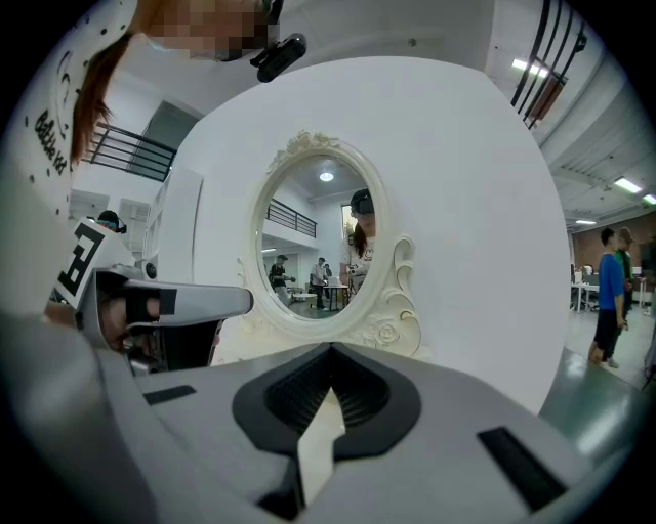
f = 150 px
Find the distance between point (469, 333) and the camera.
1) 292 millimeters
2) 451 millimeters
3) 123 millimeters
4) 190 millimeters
1)
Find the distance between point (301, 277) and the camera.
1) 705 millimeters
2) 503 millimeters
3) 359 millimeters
2)
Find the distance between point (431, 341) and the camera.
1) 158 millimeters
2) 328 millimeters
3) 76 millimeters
2)
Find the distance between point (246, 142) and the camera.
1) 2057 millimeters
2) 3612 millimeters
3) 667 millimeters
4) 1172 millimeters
3)
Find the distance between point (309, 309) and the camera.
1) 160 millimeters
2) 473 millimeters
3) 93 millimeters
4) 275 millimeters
2)
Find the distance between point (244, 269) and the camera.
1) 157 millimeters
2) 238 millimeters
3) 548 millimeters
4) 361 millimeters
3)
